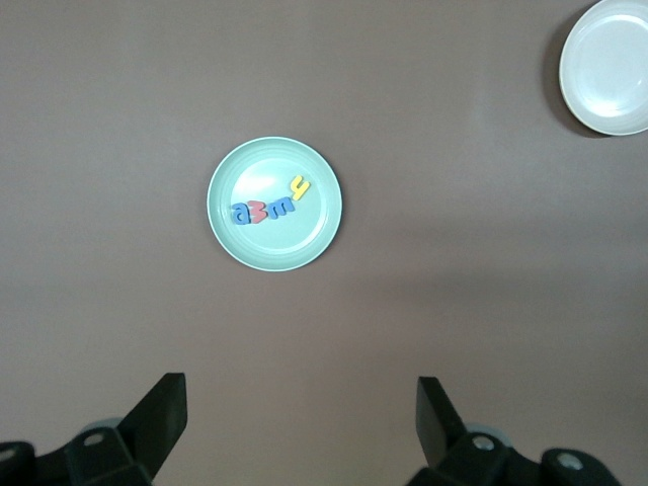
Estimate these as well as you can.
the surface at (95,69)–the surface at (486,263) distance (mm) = 665
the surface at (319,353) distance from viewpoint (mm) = 644
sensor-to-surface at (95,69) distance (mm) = 571
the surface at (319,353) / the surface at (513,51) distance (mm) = 558
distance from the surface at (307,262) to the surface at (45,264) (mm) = 411
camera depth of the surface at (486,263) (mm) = 631
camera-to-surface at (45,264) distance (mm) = 610
